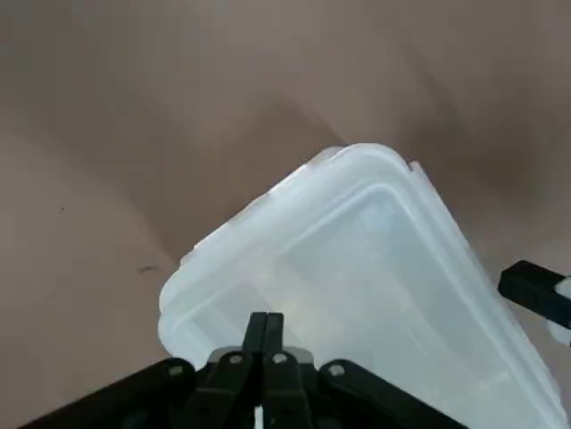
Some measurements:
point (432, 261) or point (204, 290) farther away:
point (432, 261)
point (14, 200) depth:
11.3in
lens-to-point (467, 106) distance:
10.3in
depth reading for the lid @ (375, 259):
11.4in
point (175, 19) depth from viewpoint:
9.8in
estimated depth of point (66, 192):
11.2in
